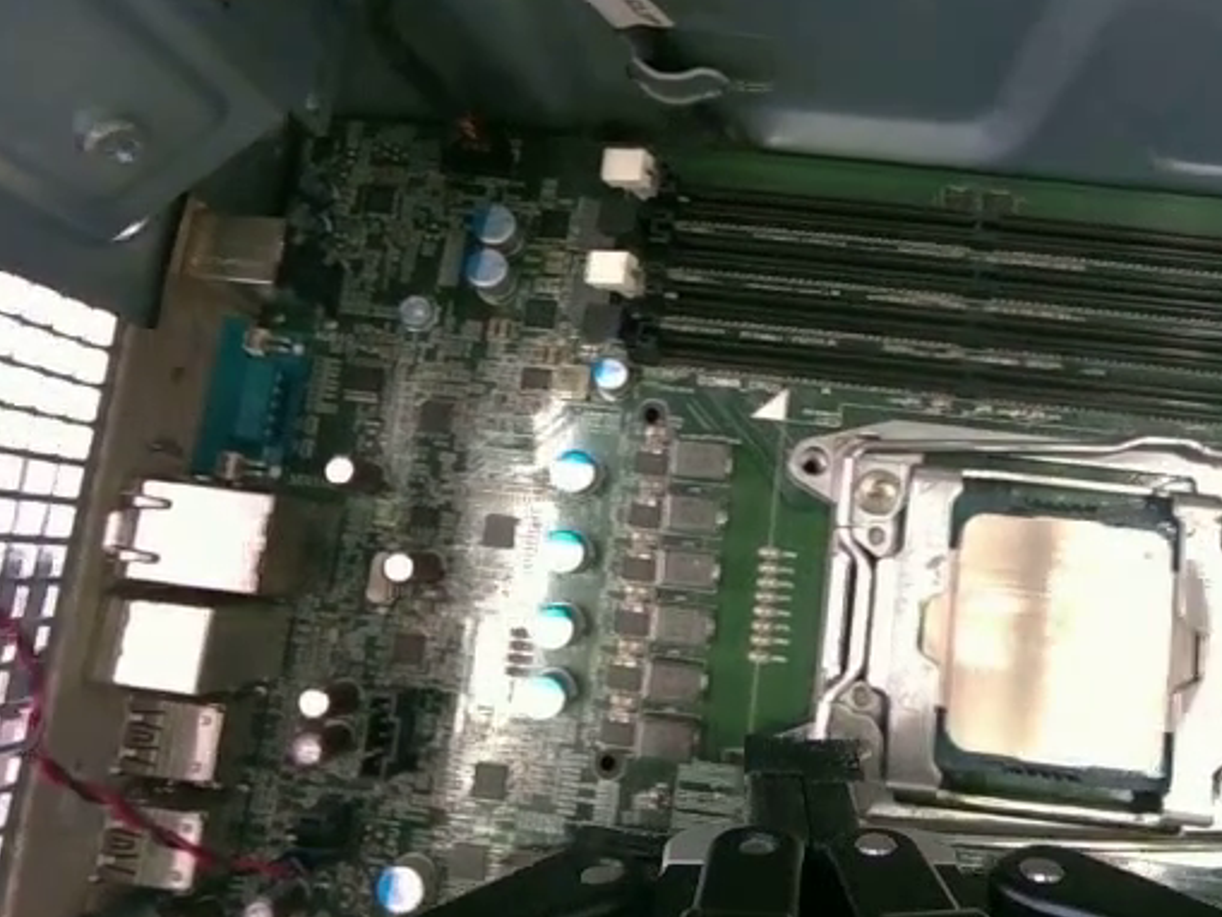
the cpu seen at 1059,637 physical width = 4.4 cm
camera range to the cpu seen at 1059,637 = 17.2 cm
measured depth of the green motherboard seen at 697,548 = 18.1 cm
